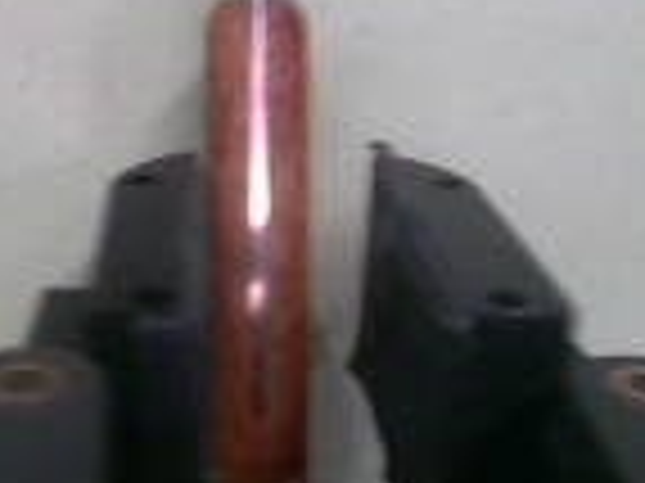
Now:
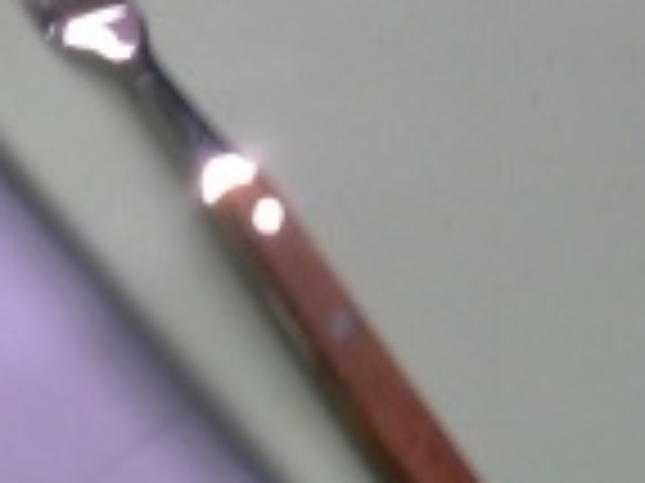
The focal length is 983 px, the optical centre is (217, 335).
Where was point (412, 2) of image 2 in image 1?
out of view
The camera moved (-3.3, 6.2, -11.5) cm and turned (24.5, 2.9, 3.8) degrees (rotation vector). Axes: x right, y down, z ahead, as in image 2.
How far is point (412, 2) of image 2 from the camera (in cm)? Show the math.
Same point in image 1: out of view, so can't triangulate
Depth by eye ≈ 25.8 cm
